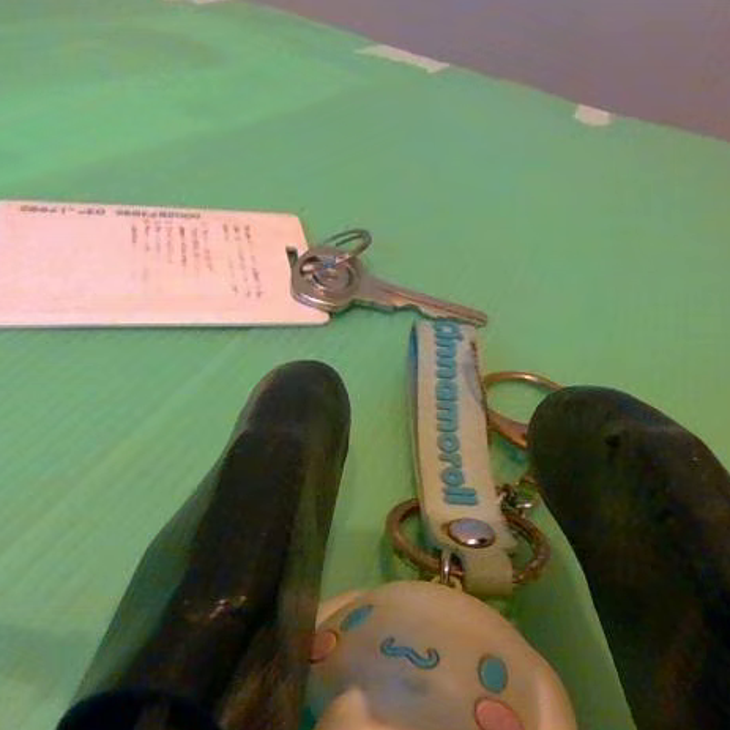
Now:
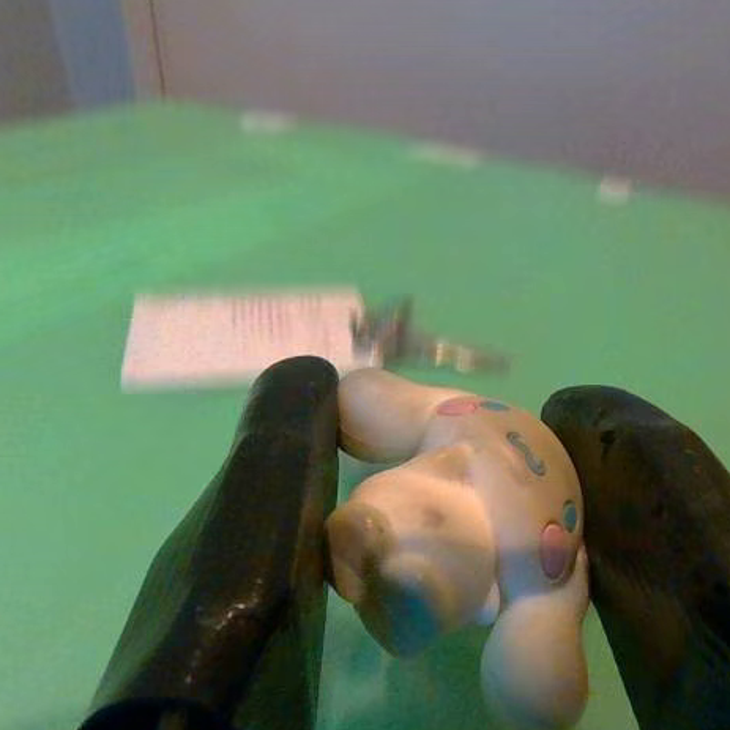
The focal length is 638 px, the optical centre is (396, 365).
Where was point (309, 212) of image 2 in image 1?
[239, 108]
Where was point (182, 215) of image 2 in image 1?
[70, 96]
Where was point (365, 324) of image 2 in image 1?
[307, 262]
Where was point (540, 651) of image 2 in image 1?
moved
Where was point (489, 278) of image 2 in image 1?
[461, 209]
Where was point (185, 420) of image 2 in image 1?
[49, 387]
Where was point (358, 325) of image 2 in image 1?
[299, 263]
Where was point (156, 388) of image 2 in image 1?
[11, 337]
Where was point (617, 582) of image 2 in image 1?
on the gripper
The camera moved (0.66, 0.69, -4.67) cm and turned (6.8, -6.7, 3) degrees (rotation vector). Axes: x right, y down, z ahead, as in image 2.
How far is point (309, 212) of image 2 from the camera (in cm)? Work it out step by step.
In image 1: (239, 108)
Lens distortion: small
With the camera's turn undone = (239, 108) rotated by (-6.8, 6.7, -3) degrees = (310, 203)
Shift in y = 203 − 212 = -9 px, too small to triangulate
Estimated depth ≈ 31.8 cm
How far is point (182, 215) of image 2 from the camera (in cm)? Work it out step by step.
In image 1: (70, 96)
Lens distortion: small
With the camera's turn undone = (70, 96) rotated by (-6.8, 6.7, -3) degrees = (159, 206)
Shift in x = 159 − 182 = -23 px
Pixels from centre = 159 − 396 = -237 px
Depth = (focal length × move right − pixels from centre × move ahead) ÷ shift = (638 × 0.66 − (-237) × (-4.67)) ÷ (-23) = (421.08 − 1106.79) ÷ (-23) = -685.71 ÷ (-23) = 29.8 cm
